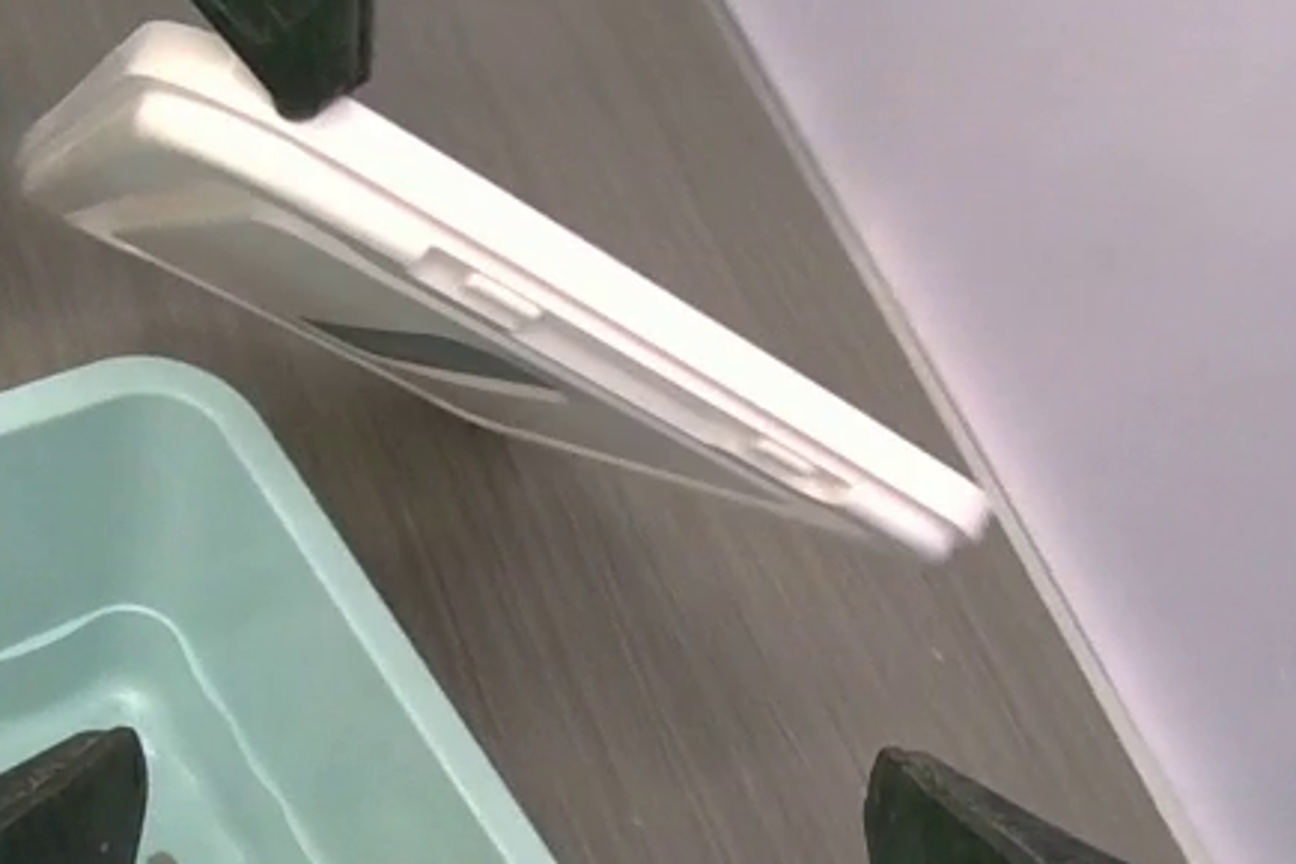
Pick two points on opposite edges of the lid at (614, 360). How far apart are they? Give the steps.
Physical size ≈ 20.9 cm
Opposite edges: (72, 93), (970, 535)
Size in pixels = √((970 − 72)² + (535 − 93)²) = 1001 px
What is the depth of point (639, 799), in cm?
48.0
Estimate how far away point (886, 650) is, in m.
0.550
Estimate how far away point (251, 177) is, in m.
0.217
